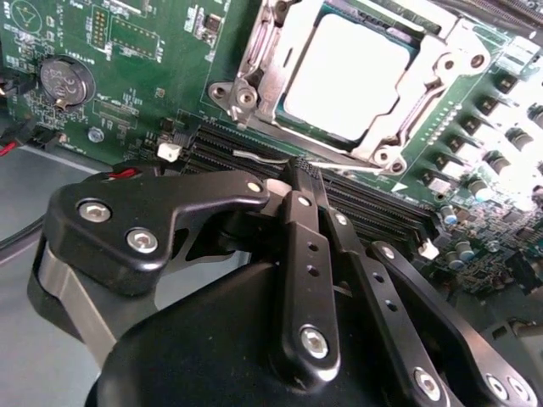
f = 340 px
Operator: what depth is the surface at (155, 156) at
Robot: About 17.5 cm.
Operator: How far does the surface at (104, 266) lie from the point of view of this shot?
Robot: About 6.7 cm.
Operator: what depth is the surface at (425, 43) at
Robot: About 12.8 cm.
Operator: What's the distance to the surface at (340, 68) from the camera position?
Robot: About 13.4 cm.
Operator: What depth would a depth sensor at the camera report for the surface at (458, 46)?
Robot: About 13.1 cm.
